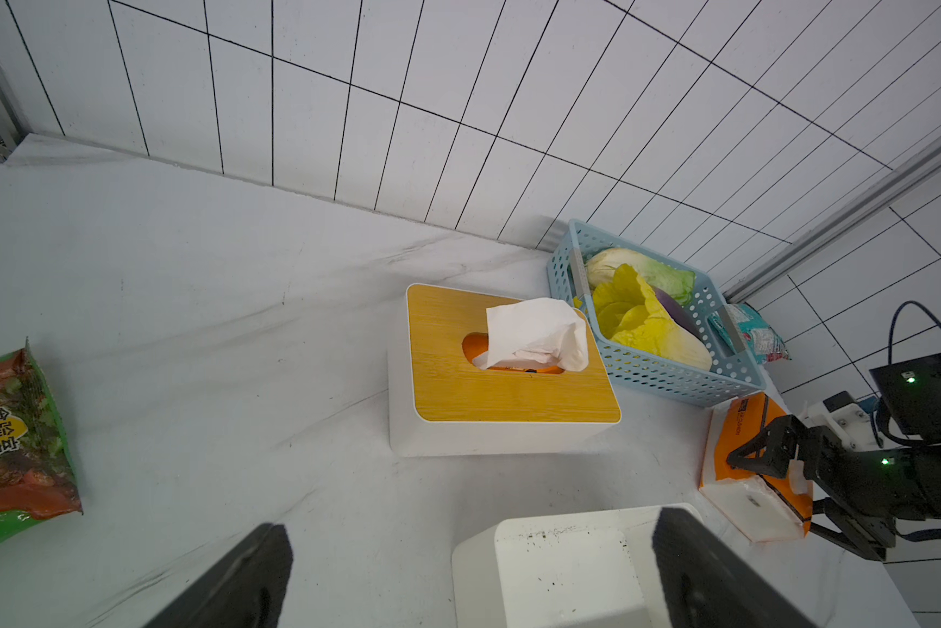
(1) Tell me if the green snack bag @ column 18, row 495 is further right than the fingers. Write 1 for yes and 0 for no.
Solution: 0
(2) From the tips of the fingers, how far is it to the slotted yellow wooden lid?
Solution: 0.205 meters
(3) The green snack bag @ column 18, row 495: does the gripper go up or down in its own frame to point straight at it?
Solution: down
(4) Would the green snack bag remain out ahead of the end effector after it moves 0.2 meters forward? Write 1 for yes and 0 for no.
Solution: 0
